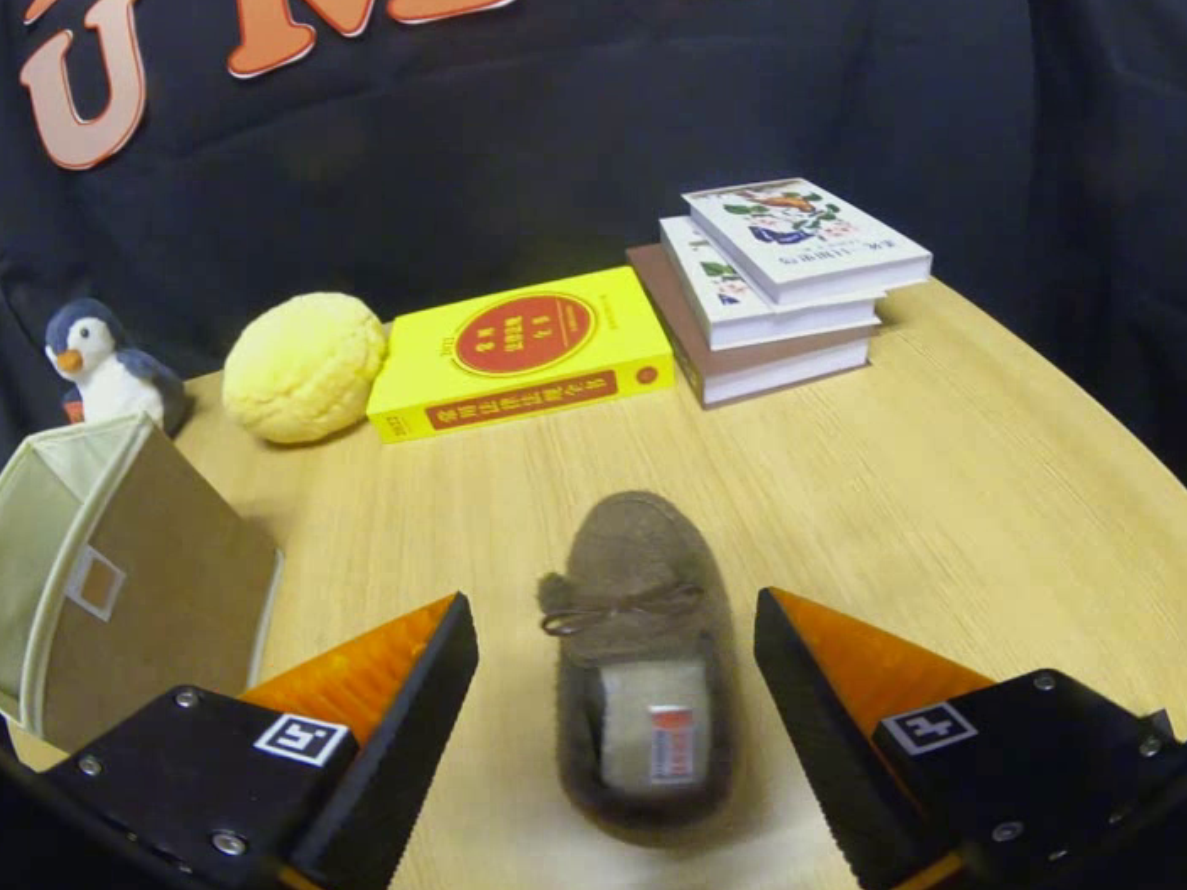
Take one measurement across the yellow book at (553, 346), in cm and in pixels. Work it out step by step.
Real size ≈ 26.0 cm
Edge pixels: (373, 384), (659, 324)
Apparent size = √((659 − 373)² + (384 − 324)²) = 292 px
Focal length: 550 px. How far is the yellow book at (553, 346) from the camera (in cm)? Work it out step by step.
Distance from the camera = focal length × real size ÷ apparent size = 550 × 26.0 ÷ 292 = 49.0 cm
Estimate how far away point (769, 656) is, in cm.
12.5
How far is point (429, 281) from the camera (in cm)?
68.0
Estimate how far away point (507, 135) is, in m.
0.581
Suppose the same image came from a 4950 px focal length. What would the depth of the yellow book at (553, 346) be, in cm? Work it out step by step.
Distance from the camera = focal length × real size ÷ apparent size = 4950 × 26.0 ÷ 292 = 440.8 cm
